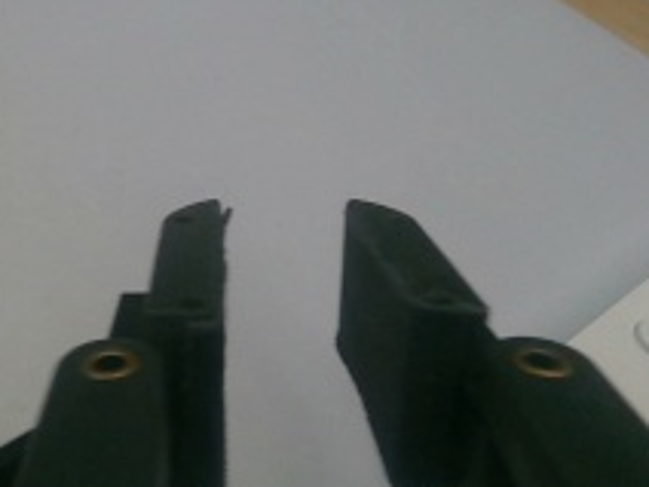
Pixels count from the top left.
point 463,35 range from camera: 39.2 cm
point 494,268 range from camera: 29.1 cm
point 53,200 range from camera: 26.7 cm
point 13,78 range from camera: 30.7 cm
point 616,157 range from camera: 35.0 cm
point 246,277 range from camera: 26.3 cm
